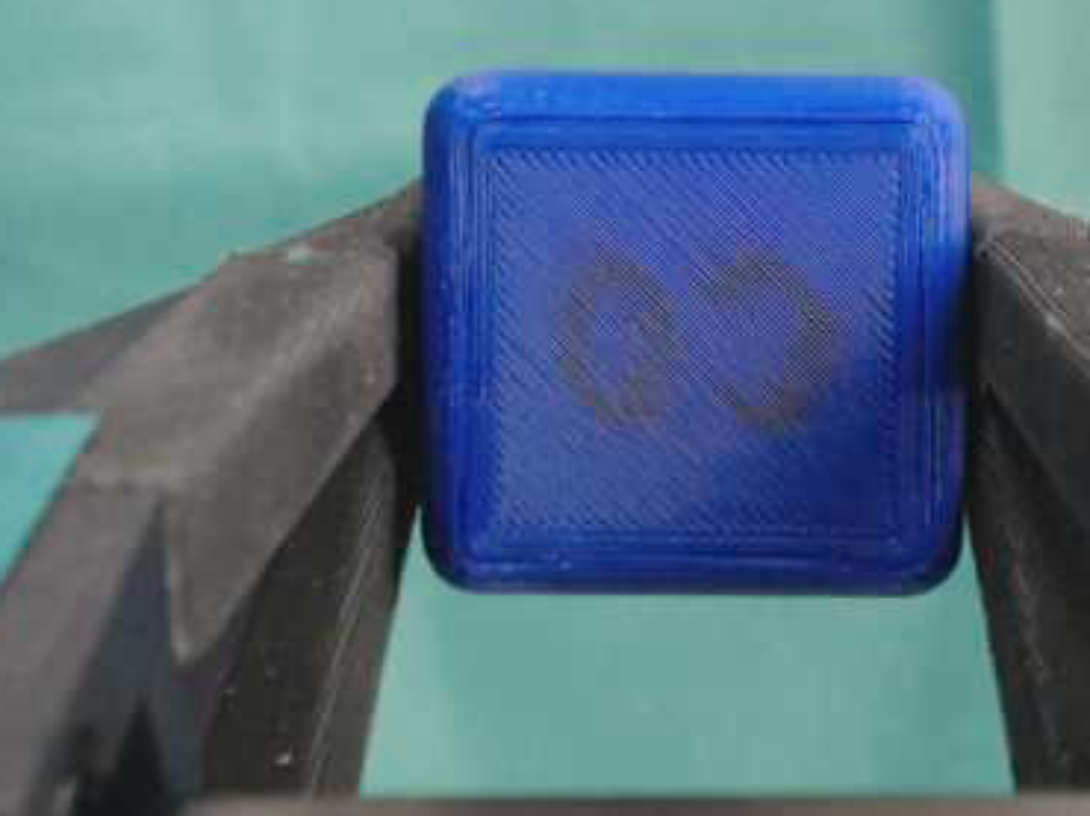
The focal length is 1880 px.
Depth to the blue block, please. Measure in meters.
0.139 m.
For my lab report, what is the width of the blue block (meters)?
0.040 m.
